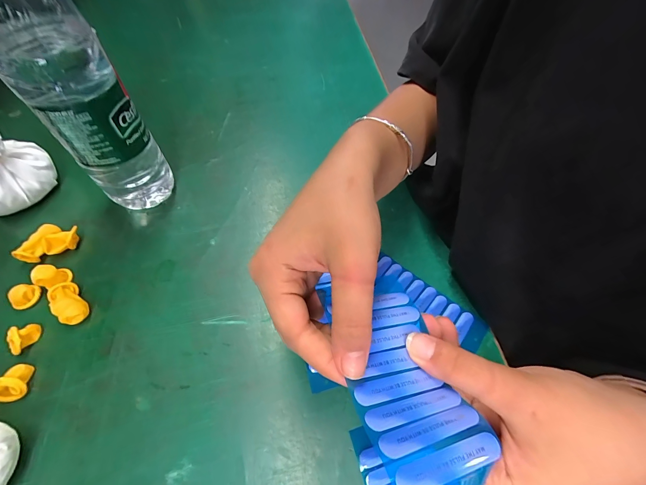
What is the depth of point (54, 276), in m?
0.237
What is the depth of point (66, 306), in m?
0.229
